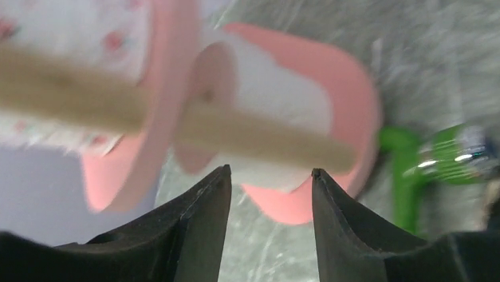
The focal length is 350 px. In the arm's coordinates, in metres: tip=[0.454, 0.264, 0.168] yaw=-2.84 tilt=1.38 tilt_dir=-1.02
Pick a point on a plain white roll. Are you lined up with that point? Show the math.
Plain white roll: at (280, 96)
Where the gripper would land if lowered vertically: (452, 211)
Offset right in the picture ≈ -0.063 m
Offset up in the picture ≈ 0.081 m
Picture right, in the arm's axes = (cos(yaw), sin(yaw)) = (cos(-2.84), sin(-2.84)) = (-0.955, -0.297)
Picture up, in the arm's axes = (-sin(yaw), cos(yaw)) = (0.297, -0.955)
Move = offset right × picture right + offset up × picture up = -0.063 × (-0.955, -0.297) + 0.081 × (0.297, -0.955) = (0.084, -0.059) m
New position = tip + move = (0.454, 0.264) + (0.084, -0.059) = (0.538, 0.205) m
Length of the move = √(0.084² + (-0.059)²) = 0.103 m
Lined up (within 0.02 m)? 0.103 ≥ 0.02, so no
